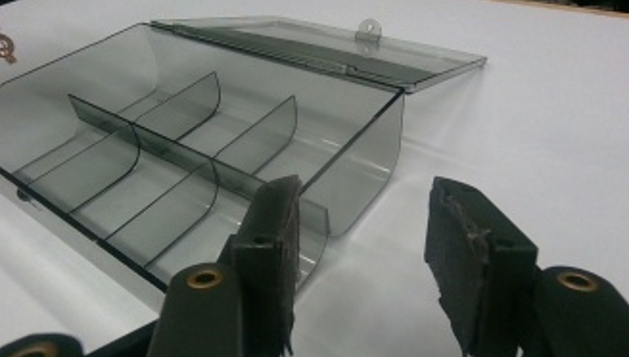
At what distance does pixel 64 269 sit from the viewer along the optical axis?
17.7cm

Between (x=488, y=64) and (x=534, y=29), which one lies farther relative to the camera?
(x=534, y=29)

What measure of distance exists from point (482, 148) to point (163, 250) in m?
0.161

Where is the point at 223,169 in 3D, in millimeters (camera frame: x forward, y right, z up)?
(179, -39, 4)

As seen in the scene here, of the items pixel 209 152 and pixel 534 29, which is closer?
pixel 209 152

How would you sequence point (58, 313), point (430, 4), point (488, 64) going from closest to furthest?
point (58, 313)
point (488, 64)
point (430, 4)

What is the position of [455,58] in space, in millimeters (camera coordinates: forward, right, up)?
(284, 96, 81)

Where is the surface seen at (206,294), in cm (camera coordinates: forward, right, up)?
(6.5, -1.7, -1.8)

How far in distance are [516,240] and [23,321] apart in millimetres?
177

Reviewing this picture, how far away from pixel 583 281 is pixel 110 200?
20.0 cm

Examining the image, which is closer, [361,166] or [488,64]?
[361,166]

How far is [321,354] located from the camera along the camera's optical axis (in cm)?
13.9

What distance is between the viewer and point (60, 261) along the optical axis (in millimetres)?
180

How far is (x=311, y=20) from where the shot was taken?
0.363 metres

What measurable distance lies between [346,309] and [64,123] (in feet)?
0.649

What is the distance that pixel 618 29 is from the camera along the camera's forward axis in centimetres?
30.4

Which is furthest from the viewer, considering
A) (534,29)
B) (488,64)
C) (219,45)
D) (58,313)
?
(534,29)

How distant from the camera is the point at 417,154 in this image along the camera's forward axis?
0.214 m

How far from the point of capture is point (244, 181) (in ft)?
0.578

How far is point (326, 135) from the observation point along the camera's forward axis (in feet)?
0.717

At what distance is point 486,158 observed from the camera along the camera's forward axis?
0.683 ft

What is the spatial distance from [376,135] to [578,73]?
0.588ft

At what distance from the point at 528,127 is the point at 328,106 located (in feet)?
0.363
